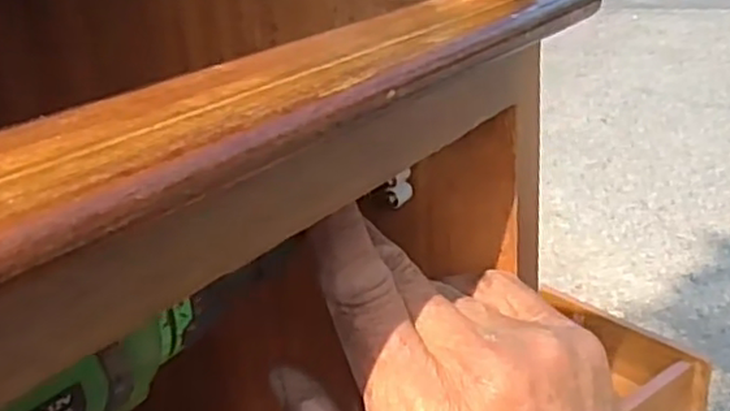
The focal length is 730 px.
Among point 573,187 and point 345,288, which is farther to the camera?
point 573,187

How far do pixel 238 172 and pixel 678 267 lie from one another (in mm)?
2163

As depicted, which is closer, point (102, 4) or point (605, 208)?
point (102, 4)

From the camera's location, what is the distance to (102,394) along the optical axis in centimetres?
17.4

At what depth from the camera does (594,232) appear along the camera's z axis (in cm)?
232.1

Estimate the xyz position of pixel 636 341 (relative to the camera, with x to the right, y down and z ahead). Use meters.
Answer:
(0.419, 0.207, 1.144)

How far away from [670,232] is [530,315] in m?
2.220

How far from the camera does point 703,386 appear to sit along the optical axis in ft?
3.485

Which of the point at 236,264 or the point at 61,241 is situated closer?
the point at 61,241

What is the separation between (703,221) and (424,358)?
2.365 meters

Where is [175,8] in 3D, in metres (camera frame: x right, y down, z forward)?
(-0.085, -0.089, 0.322)

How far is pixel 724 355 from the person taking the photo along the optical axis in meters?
1.667

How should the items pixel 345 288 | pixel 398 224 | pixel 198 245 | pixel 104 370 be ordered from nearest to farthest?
pixel 198 245 → pixel 104 370 → pixel 345 288 → pixel 398 224

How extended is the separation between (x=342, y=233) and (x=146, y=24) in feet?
0.594

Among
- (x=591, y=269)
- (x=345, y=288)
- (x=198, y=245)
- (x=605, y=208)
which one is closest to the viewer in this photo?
(x=198, y=245)

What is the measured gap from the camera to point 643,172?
9.099 feet

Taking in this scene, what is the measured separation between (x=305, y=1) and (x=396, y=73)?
0.434 ft

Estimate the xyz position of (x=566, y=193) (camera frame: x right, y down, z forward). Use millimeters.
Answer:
(718, -48, 2616)

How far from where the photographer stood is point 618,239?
7.427ft

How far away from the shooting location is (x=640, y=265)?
6.899ft

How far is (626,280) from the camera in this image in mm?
2033

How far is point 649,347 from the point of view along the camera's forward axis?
3.677 ft

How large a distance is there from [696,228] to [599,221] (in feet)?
0.944
